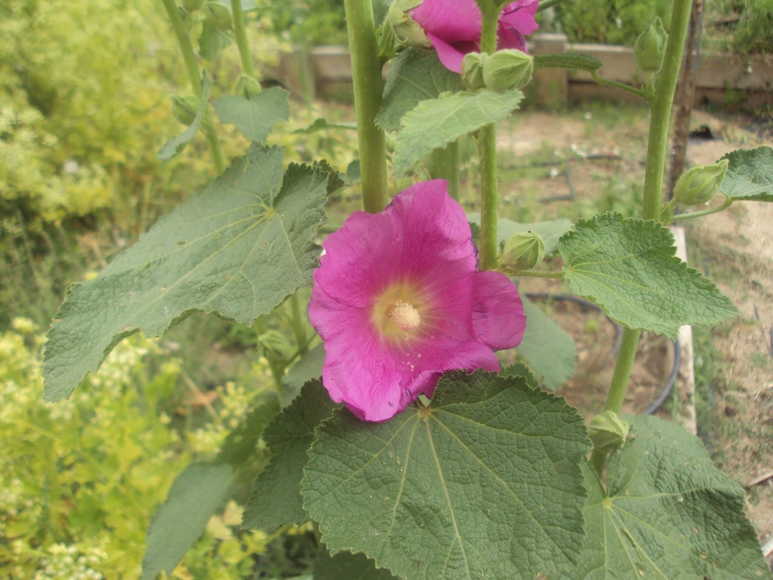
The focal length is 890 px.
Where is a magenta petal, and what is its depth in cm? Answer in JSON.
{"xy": [497, 311], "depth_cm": 37.2}
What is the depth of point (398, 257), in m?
0.370
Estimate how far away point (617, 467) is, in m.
0.451
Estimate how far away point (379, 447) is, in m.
0.377
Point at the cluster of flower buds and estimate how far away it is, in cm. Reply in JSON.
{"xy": [497, 70], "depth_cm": 32.4}
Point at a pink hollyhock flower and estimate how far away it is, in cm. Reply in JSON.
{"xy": [408, 302], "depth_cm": 38.3}
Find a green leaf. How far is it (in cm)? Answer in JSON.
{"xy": [196, 266], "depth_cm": 39.6}
